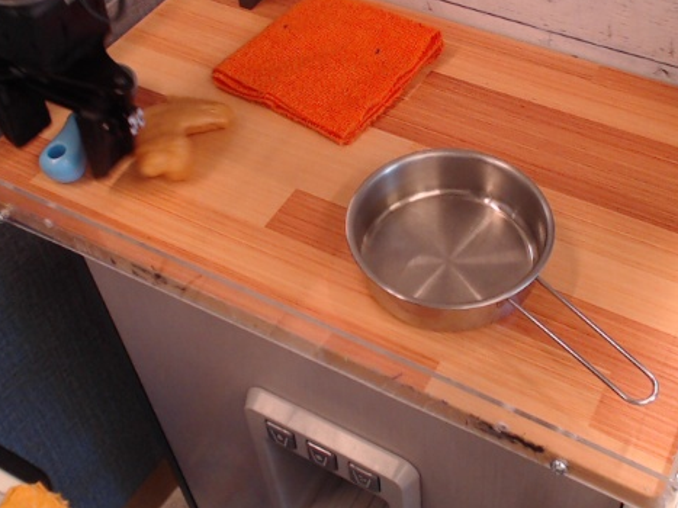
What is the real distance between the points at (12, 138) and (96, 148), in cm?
6.7
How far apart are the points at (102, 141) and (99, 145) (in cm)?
0.4
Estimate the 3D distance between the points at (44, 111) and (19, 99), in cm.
2.2
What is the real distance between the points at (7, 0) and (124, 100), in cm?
7.0
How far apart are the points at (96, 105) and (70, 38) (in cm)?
3.5
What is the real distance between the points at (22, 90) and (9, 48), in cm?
3.7
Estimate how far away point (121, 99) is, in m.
0.434
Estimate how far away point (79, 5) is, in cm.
43.3
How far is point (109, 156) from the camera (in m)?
0.455
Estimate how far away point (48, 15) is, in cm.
41.6
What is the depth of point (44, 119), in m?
0.498
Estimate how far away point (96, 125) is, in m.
0.437
